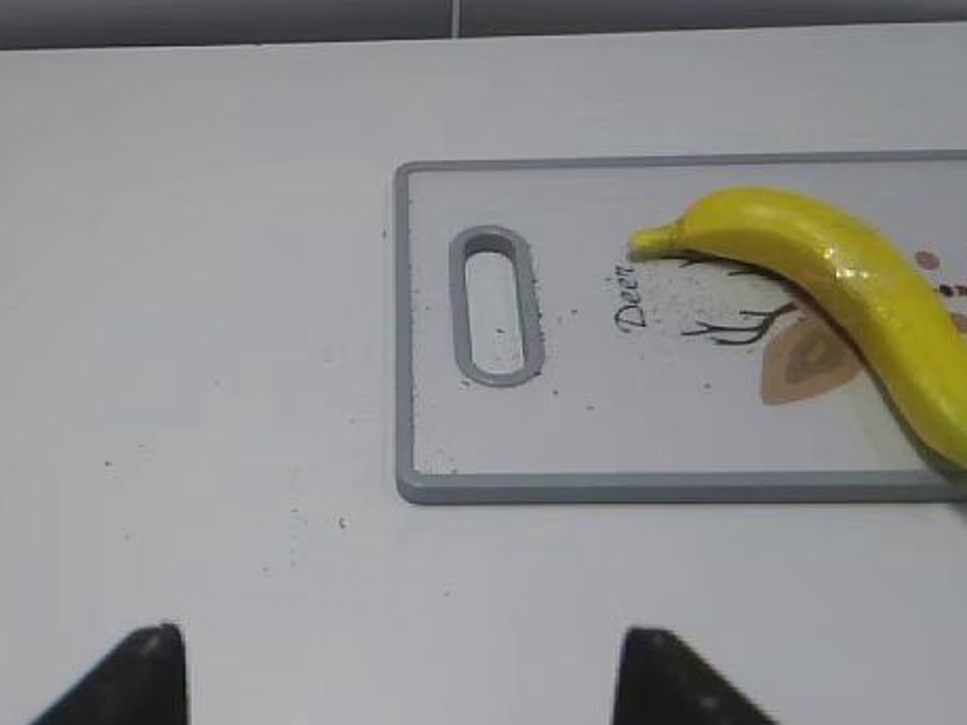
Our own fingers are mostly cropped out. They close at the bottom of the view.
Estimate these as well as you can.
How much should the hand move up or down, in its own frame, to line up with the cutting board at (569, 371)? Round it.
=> 6 cm down.
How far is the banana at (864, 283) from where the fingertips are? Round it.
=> ~40 cm.
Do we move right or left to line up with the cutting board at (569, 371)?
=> Right.
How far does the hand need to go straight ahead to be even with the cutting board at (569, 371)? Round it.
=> ~34 cm.
